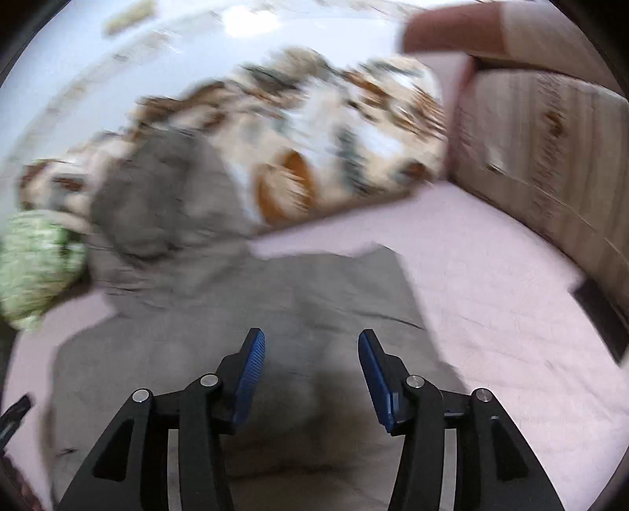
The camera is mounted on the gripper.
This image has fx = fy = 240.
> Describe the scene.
A grey garment or cloth lies spread on a pale pink surface, with a bunched leaf-patterned fabric behind it. A striped brown cushion-like item is on the right and a light green bundle is on the left. Two black gripper fingers with blue pads reach in from the bottom.
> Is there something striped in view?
Yes, at the right.
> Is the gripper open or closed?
The gripper is open, with a gap between its fingers.
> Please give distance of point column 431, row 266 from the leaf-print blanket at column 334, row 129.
The estimated distance from the leaf-print blanket at column 334, row 129 to point column 431, row 266 is 273 mm.
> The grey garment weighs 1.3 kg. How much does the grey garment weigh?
The grey garment weighs 1.3 kg.
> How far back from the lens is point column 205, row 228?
From where the picture was taken, point column 205, row 228 is about 290 mm away.
